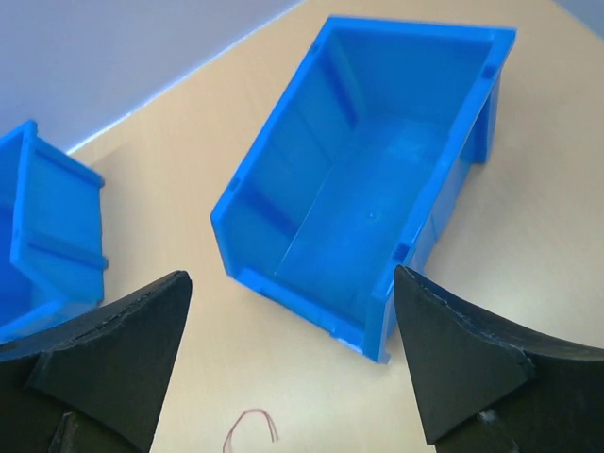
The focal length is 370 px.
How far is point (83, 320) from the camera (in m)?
0.092
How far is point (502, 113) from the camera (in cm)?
35.0
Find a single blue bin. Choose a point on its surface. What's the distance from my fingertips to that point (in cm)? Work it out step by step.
Where the fingertips would meet: pixel (290, 277), depth ≈ 14.9 cm
Single blue bin: pixel (377, 190), depth ≈ 36.5 cm
Forward = object depth − fingertip depth = 36.5 − 14.9 = 21.6 cm
Right of the fingertips ≈ 7.8 cm
Down from the fingertips ≈ -5.7 cm
Total distance = √(forward² + right² + down²) = √(21.6² + 7.8² + (-5.7)²) = 23.7 cm
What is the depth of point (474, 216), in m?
0.325
